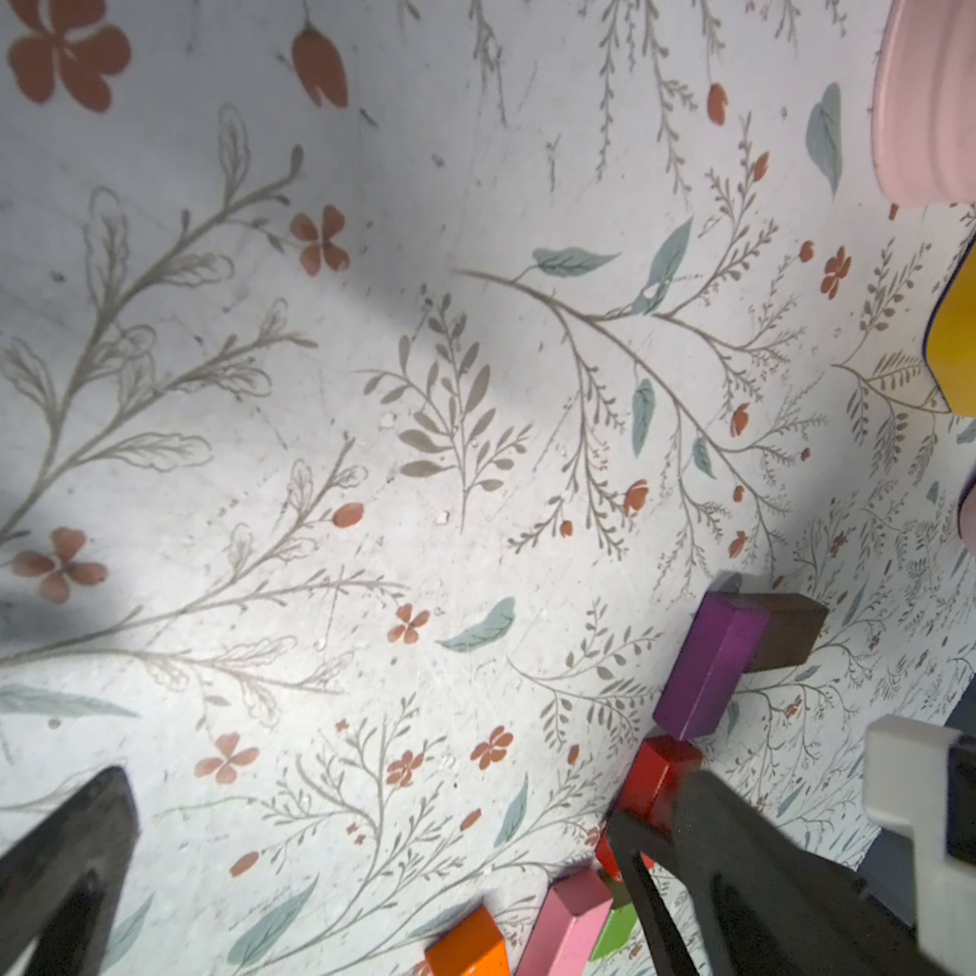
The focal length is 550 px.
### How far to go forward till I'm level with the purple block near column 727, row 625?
0.108 metres

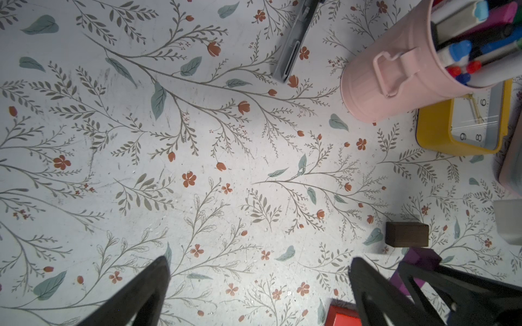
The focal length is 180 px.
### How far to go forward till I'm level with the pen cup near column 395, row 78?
0.130 metres

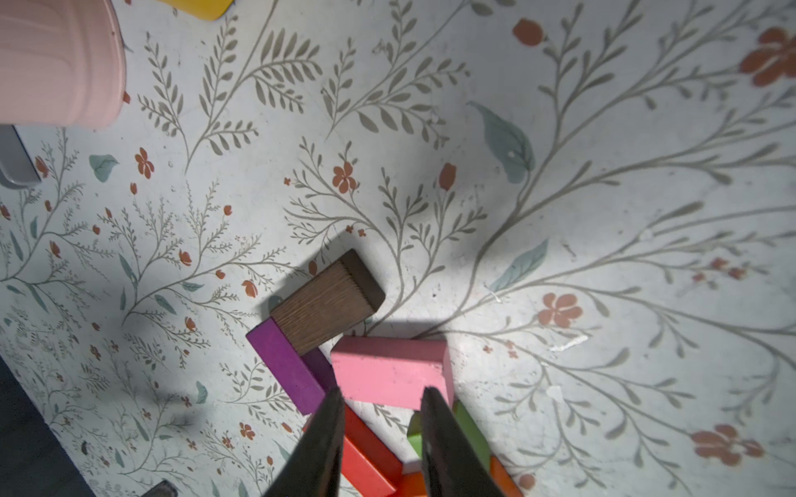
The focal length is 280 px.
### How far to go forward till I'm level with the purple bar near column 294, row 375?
0.049 metres

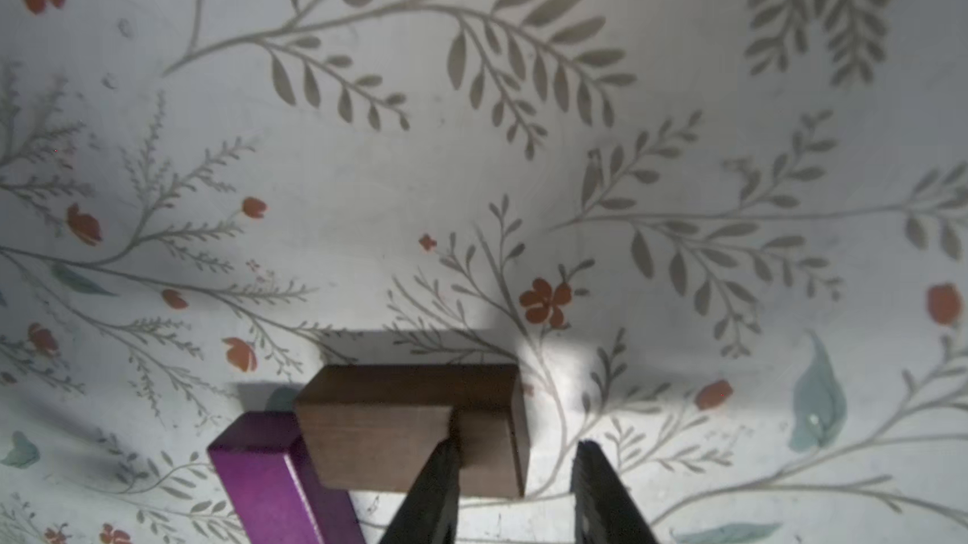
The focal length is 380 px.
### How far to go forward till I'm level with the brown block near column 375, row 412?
0.006 metres

